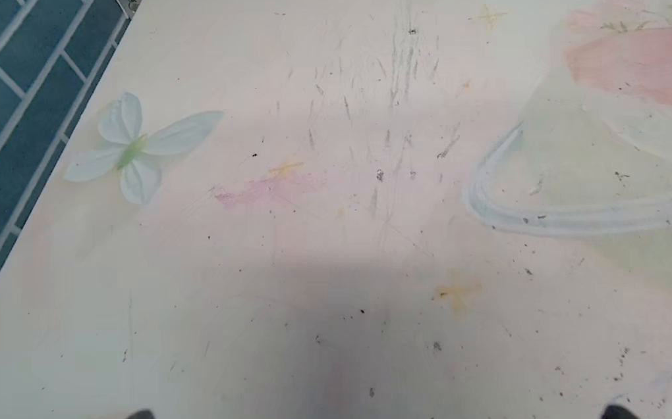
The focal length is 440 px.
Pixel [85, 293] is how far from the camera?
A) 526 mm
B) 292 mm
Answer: B) 292 mm
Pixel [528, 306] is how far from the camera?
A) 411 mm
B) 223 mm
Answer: B) 223 mm
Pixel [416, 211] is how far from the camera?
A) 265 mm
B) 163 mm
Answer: A) 265 mm
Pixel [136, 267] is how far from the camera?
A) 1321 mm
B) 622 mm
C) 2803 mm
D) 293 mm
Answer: D) 293 mm
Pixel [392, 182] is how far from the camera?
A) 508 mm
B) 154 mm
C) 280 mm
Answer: C) 280 mm
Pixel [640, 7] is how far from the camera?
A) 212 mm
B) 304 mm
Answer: B) 304 mm
